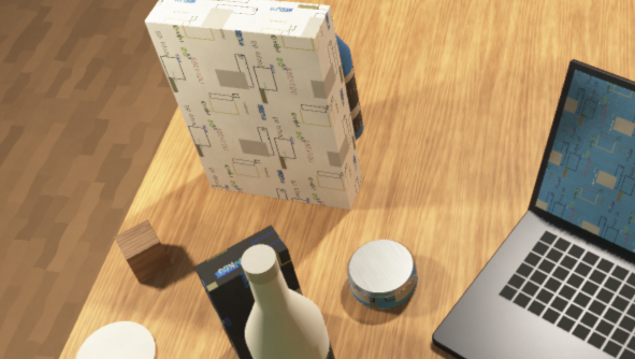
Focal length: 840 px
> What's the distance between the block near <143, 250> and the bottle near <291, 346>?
359 mm
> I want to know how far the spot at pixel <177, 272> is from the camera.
1104 mm
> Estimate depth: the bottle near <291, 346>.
773 mm
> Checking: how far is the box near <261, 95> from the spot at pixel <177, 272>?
270 mm
